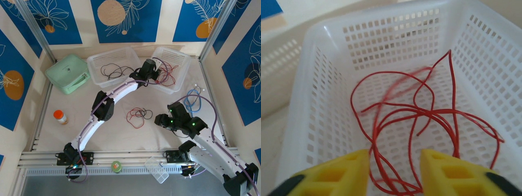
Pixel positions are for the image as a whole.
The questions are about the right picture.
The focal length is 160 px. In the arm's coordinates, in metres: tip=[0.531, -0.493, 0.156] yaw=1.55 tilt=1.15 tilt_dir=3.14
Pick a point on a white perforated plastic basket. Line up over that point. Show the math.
White perforated plastic basket: pixel (395, 40)
Spot straight below the gripper: (400, 193)
Error right in the picture ~ 0.002 m
Error up in the picture ~ 0.226 m
Picture right, in the arm's axes = (cos(yaw), sin(yaw)) = (cos(1.55), sin(1.55)) = (0.021, 1.000)
Picture up, in the arm's axes = (-sin(yaw), cos(yaw)) = (-1.000, 0.021)
Move = error right * picture right + error up * picture up = 0.002 * (0.021, 1.000) + 0.226 * (-1.000, 0.021) = (-0.226, 0.007) m
Goal = tip + move = (0.531, -0.493) + (-0.226, 0.007) = (0.305, -0.486) m
Distance to move = sqrt((-0.226)**2 + 0.007**2) = 0.226 m
Lined up before the move (within 0.02 m)? 0.226 >= 0.02, so no
